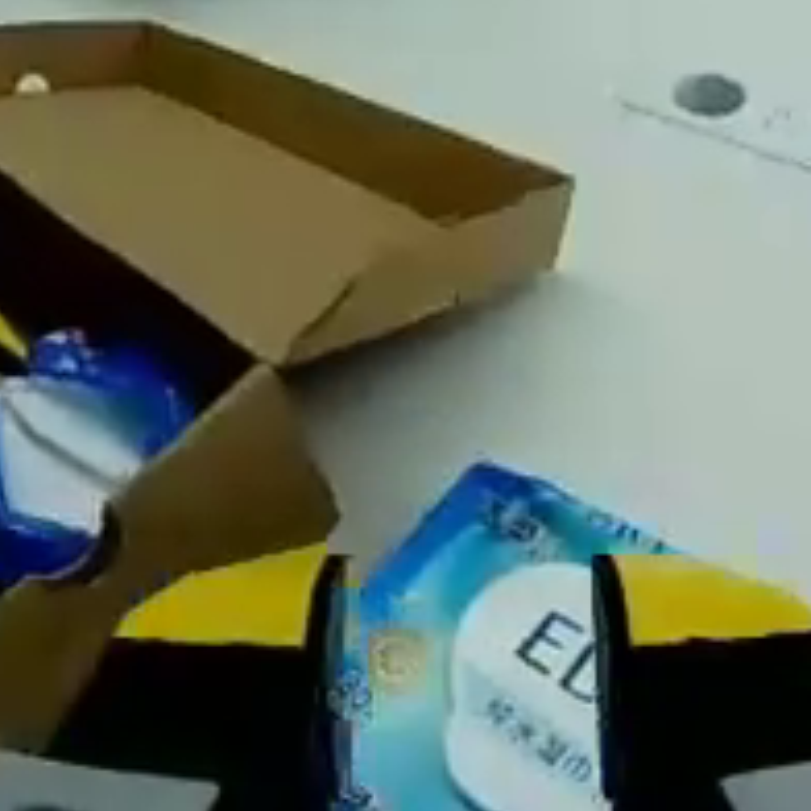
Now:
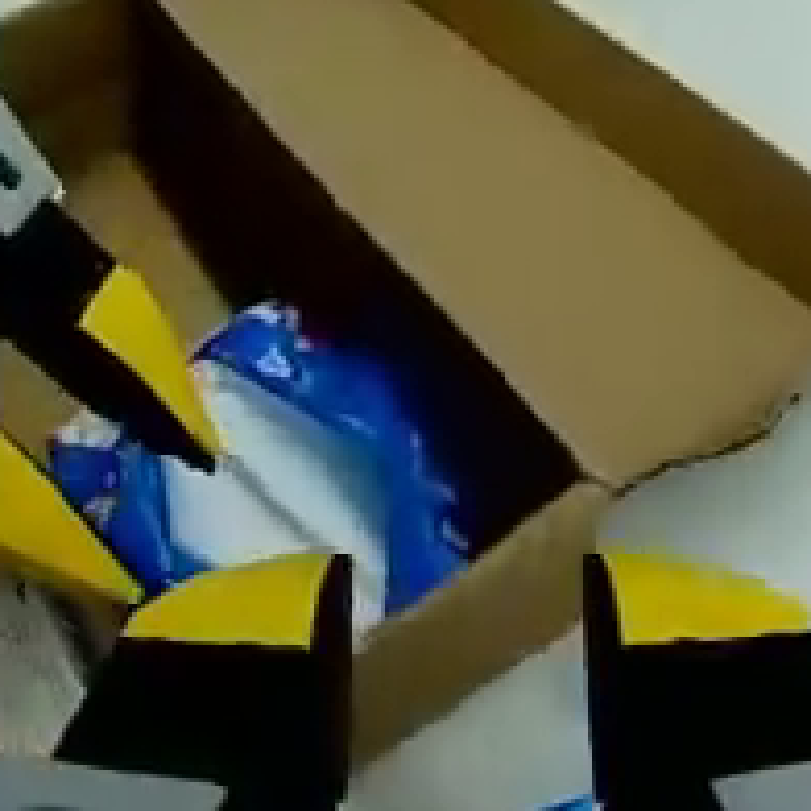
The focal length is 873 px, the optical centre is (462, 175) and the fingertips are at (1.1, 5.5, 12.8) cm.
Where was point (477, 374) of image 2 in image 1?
[198, 328]
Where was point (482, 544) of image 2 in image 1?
[188, 426]
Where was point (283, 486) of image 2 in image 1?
[81, 446]
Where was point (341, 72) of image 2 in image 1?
[95, 150]
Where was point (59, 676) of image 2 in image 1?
out of view
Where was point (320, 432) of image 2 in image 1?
[99, 399]
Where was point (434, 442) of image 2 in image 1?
[181, 388]
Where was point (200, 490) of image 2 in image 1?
[22, 461]
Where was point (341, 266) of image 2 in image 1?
[103, 285]
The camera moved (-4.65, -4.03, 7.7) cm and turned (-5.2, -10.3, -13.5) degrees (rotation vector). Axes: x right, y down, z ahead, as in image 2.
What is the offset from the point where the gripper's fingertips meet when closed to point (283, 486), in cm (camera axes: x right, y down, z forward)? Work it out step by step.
Match in image 1: (81, 446)
Lens distortion: large, but it mostly cancels out here
With the camera's turn undone = (81, 446) rotated by (5.2, 10.3, 13.5) degrees = (222, 277)
Shift in y = 277 - 486 = -209 px
Pixels from centre = 277 - 175 = 102 px
Depth = (focal length · move down - pixels from centre · move ahead) / shift = (873 · (-4.03) - 102 · 7.7) / (-209) = (-3518.19 - 785.4) / (-209) = -4303.59 / (-209) = 20.6 cm
Right of the camera ≈ -4.5 cm
Down from the camera ≈ 7.8 cm
From the fingertips = (right, down, depth) - fingertips = (-4.5, 7.8, 20.6) - (1.1, 5.5, 12.8) = (-5.6, 2.3, 7.8) cm
Between the fingers? no
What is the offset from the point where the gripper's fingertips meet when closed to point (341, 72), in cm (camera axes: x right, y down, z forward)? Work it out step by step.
Match in image 1: (95, 150)
Lens distortion: too large to triangulate
Depth by eye ≈ 31.9 cm
Right of the camera = (x - centre x) · depth / focal length = (341 - 462) · 31.9 / 873 = -4.4 cm
Down from the camera = (y - centre y) · depth / focal length = (72 - 175) · 31.9 / 873 = -3.8 cm
From the fingertips = (right, down, depth) - fingertips = (-4.4, -3.8, 31.9) - (1.1, 5.5, 12.8) = (-5.5, -9.3, 19.1) cm
Between the fingers? no
